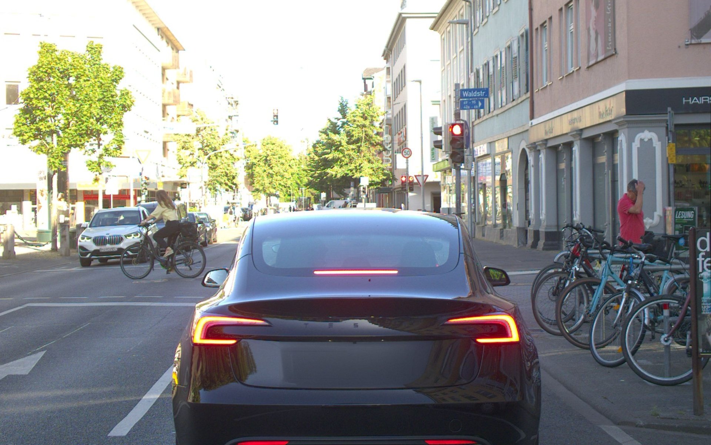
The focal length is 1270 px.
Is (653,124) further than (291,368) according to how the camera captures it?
Yes

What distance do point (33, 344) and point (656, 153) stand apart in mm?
16770

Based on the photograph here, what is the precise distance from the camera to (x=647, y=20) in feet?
89.1

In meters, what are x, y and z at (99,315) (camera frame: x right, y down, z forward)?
(-3.44, 1.32, 17.21)

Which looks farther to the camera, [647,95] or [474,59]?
[474,59]

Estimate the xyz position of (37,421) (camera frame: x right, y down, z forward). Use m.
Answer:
(-2.22, 1.42, 8.91)

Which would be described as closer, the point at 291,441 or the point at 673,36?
the point at 291,441

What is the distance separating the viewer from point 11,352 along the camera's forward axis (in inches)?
517

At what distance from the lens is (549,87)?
128 feet

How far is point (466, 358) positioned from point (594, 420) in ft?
11.1

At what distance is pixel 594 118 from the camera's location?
31731 millimetres

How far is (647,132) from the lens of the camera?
27.2 m

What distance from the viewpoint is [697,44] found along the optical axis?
2684 cm

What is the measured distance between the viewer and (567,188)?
37.2 metres

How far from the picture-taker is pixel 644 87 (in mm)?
27124

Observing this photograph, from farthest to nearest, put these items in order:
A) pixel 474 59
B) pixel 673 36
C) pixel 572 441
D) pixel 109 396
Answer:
1. pixel 474 59
2. pixel 673 36
3. pixel 109 396
4. pixel 572 441

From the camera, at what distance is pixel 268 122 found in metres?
64.6

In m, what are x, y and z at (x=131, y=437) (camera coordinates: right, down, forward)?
(-1.45, 1.42, 8.26)

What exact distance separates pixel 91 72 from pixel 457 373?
4044 cm

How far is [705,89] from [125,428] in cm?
2060

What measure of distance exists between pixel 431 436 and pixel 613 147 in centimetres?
2745

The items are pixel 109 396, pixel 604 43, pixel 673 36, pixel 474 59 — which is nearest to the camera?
pixel 109 396

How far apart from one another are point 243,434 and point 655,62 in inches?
901
